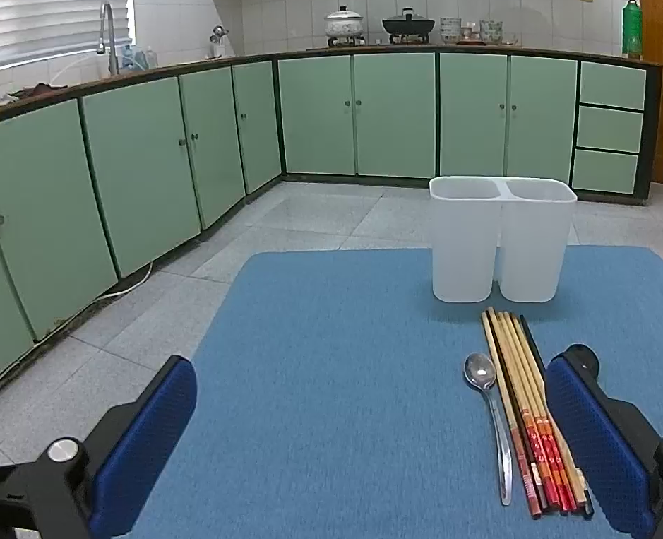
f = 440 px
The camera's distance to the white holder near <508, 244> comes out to 41.8 cm.
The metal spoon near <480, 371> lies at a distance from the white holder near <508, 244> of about 14.3 cm.
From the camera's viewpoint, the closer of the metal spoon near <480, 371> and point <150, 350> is the metal spoon near <480, 371>.
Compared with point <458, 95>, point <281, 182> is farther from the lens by 59.4 cm.
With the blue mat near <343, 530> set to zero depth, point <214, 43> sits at 213.8 cm.
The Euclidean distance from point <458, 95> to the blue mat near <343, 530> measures 214.3 cm.
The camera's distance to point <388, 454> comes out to 29.2 cm.
